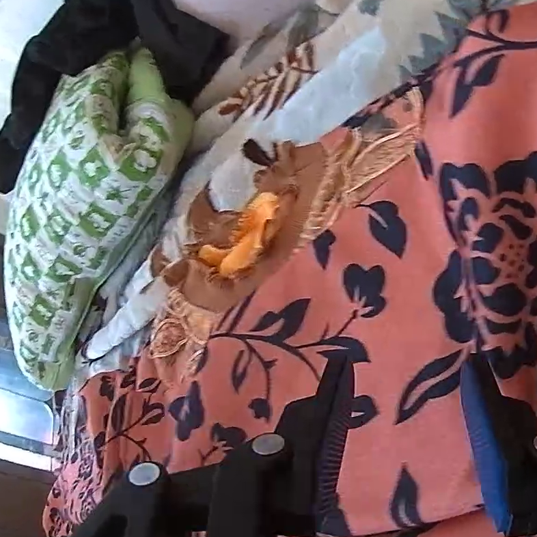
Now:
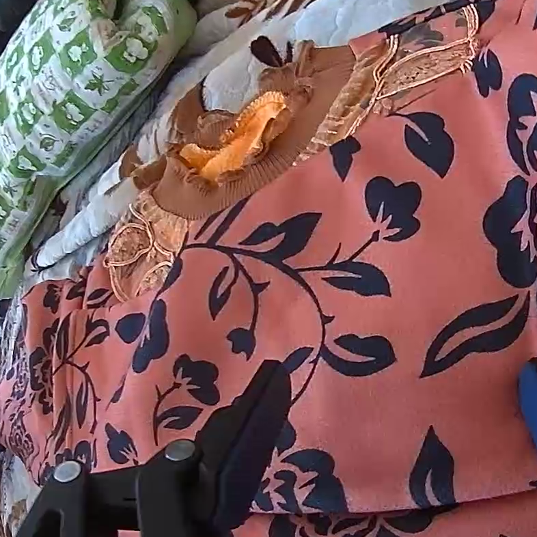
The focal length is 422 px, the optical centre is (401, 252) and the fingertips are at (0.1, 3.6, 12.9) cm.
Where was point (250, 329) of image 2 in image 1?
[266, 398]
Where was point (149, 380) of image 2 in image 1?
[193, 446]
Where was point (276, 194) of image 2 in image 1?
[275, 286]
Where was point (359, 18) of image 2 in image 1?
[328, 111]
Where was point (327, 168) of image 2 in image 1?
[311, 260]
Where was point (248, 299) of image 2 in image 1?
[261, 375]
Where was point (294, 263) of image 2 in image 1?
[293, 342]
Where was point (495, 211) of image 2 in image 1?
[441, 282]
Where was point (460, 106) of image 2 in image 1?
[410, 192]
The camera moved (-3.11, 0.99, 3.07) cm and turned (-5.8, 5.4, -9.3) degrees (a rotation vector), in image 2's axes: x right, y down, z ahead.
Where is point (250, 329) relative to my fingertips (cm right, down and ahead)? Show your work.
In image 1: (266, 398)
Lens distortion: too large to triangulate
Depth by eye ≈ 14.9 cm
Right of the camera ≈ -5.7 cm
Down from the camera ≈ 2.9 cm
Offset = (right, down, depth) - fingertips = (-5.7, 2.9, 14.9) - (0.1, 3.6, 12.9) = (-5.8, -0.7, 2.0) cm
Would closing now pinch that exact spot? no
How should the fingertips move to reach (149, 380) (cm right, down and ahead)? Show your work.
In image 1: (193, 446)
Lens distortion: too large to triangulate
Depth by eye ≈ 15.5 cm
Right of the camera ≈ -11.0 cm
Down from the camera ≈ 5.6 cm
Offset = (right, down, depth) - fingertips = (-11.0, 5.6, 15.5) - (0.1, 3.6, 12.9) = (-11.1, 2.0, 2.6) cm
Would closing now pinch that exact spot? no
